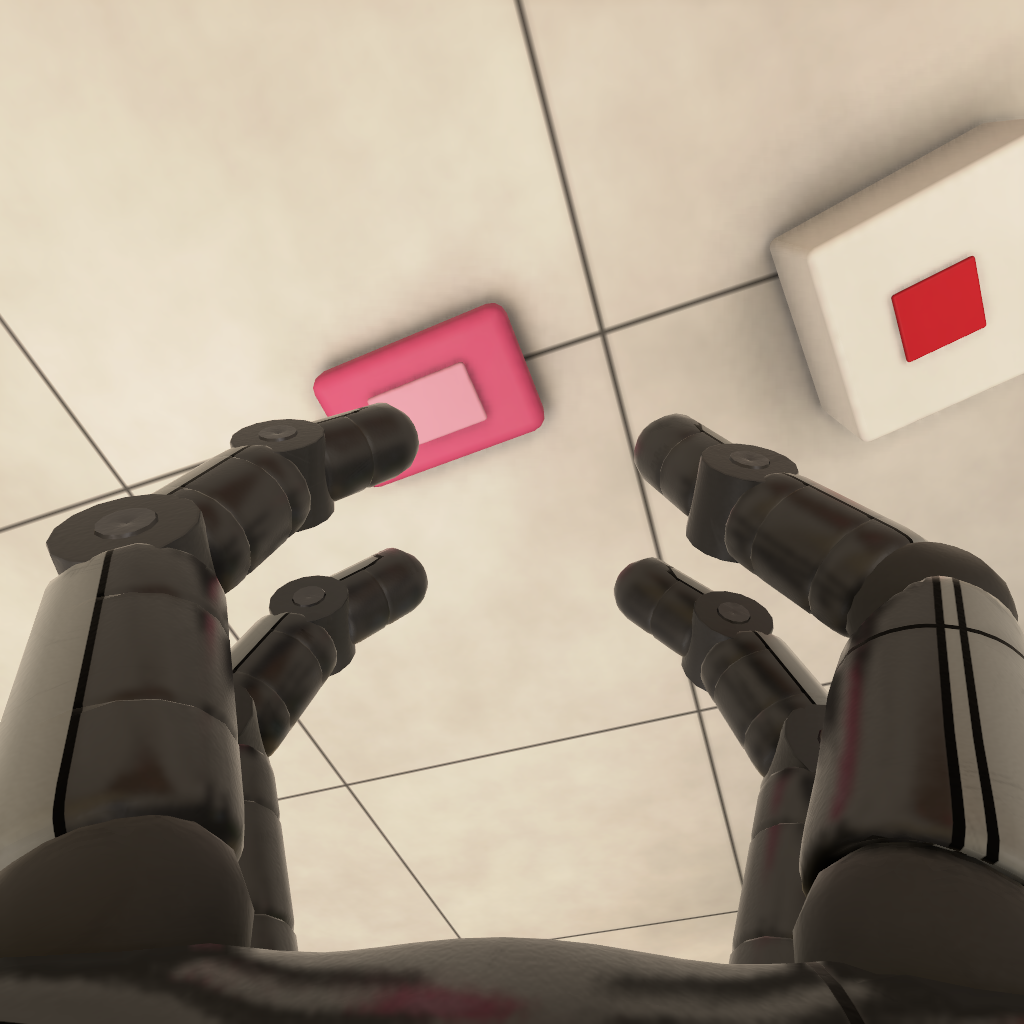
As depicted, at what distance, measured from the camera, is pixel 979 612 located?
0.213 ft

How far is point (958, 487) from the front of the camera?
353mm

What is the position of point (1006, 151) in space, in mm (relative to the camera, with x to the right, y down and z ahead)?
(190, -138, 226)

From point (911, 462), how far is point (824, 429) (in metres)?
0.060

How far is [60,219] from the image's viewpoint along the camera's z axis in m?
0.288

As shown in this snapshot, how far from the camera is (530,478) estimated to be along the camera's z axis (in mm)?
354

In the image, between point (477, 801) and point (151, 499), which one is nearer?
point (151, 499)

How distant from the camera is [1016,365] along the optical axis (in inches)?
10.49

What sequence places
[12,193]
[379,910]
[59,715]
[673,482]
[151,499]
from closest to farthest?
[59,715]
[151,499]
[673,482]
[12,193]
[379,910]

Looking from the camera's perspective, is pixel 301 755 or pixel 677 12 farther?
pixel 301 755

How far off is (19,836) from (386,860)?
1.990 feet

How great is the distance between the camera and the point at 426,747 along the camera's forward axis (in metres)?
0.477

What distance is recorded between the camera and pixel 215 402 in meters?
0.333

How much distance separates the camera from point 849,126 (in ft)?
0.866

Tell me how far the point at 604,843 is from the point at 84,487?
1.650ft

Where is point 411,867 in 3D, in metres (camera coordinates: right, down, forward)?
(-0.096, 0.340, 0.564)

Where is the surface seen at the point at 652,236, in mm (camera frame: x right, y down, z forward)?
(68, -134, 288)

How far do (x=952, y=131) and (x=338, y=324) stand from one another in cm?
30.1

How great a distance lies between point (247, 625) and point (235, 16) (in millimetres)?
340

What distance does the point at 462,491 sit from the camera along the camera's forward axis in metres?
0.359

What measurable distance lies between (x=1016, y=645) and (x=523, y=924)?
69.0cm

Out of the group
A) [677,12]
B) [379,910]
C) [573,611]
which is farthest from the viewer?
[379,910]

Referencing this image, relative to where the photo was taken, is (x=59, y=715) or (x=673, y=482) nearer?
(x=59, y=715)
